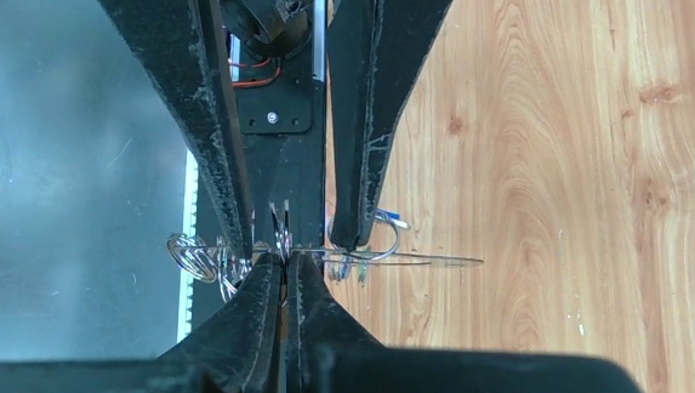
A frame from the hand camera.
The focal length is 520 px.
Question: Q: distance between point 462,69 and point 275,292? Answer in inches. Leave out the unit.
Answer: 17

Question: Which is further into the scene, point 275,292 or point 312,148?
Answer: point 312,148

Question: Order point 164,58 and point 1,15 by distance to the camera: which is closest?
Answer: point 164,58

